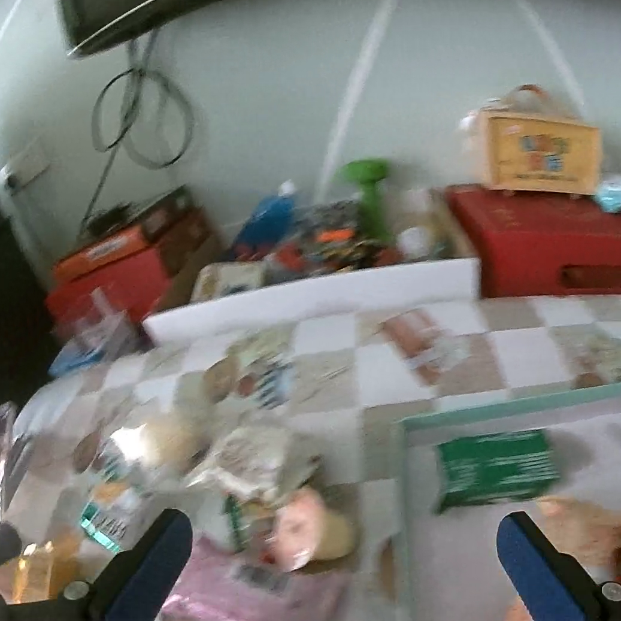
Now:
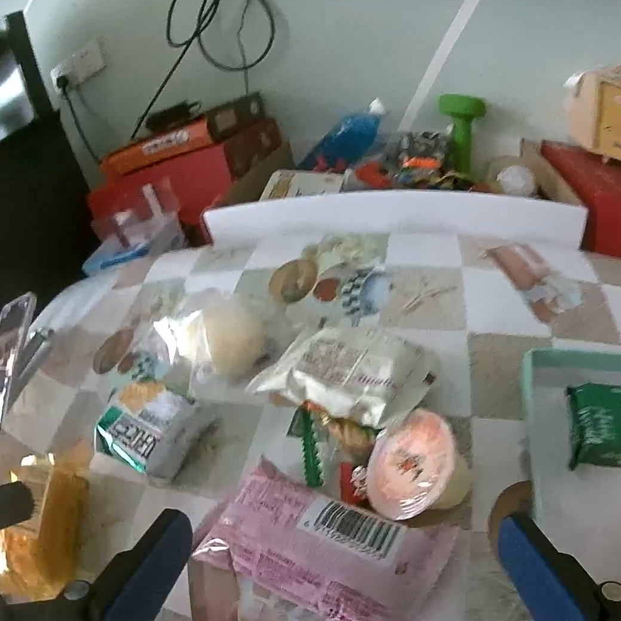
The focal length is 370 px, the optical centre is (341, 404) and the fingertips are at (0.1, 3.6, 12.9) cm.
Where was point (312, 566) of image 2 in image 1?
[237, 607]
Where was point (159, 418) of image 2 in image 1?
[126, 510]
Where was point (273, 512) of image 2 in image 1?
[208, 571]
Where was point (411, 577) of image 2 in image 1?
[306, 610]
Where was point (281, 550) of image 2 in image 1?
[217, 598]
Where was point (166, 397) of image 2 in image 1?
[129, 493]
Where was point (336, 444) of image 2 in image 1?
[253, 517]
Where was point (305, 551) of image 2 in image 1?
[231, 597]
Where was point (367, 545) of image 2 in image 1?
[271, 590]
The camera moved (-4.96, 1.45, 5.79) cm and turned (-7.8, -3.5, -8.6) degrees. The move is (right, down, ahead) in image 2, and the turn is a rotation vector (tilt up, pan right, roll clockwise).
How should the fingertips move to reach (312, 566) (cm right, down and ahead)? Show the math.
Same point in image 1: (237, 607)
Lens distortion: too large to triangulate
Depth ≈ 13.0 cm
Right of the camera ≈ -1.1 cm
Down from the camera ≈ 6.1 cm
Offset = (right, down, depth) - fingertips = (-1.1, 6.1, 13.0) - (0.1, 3.6, 12.9) = (-1.2, 2.5, 0.1) cm
If I closed now, would that point be between the fingertips? no
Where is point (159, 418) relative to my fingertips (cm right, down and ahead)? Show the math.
Same point in image 1: (126, 510)
Lens distortion: too large to triangulate
Depth ≈ 19.6 cm
Right of the camera ≈ -10.6 cm
Down from the camera ≈ 0.8 cm
Offset = (right, down, depth) - fingertips = (-10.6, 0.8, 19.6) - (0.1, 3.6, 12.9) = (-10.7, -2.8, 6.7) cm
If I closed now, would that point be between the fingertips? no
